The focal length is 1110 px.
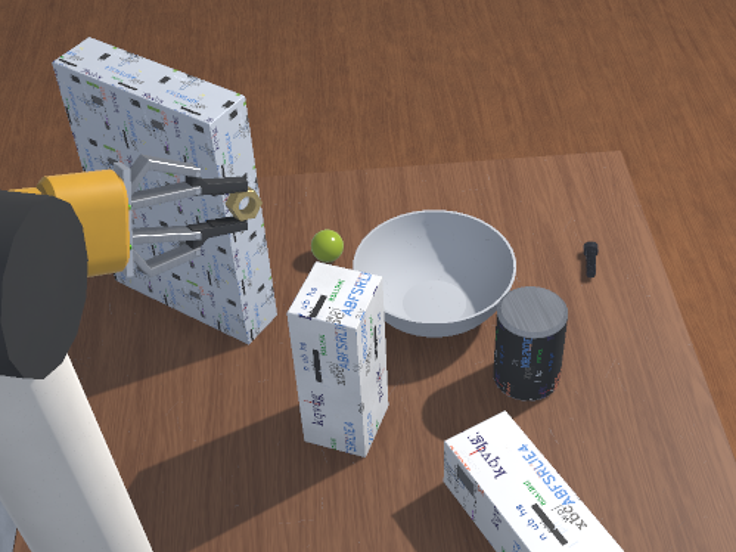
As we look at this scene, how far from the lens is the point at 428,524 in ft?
3.576

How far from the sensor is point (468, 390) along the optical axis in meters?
1.210

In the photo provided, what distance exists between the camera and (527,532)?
99.9cm

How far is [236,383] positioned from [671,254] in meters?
1.436

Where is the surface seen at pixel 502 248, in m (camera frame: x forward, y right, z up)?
(1.287, 0.157, 0.032)

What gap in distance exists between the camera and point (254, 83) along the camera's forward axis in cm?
292.5

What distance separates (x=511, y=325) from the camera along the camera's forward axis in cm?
112.7

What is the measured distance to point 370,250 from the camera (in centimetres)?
130.2

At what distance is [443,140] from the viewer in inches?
107.14

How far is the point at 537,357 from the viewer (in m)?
1.141

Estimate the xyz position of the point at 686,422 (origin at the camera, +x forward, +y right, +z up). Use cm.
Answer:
(116.4, 34.1, -15.7)

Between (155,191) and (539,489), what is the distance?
1.460ft

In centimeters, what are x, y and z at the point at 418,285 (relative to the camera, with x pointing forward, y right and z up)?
(132.3, 6.0, -1.1)

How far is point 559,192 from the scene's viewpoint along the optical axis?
1.440 metres

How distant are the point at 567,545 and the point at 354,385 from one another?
0.251 metres
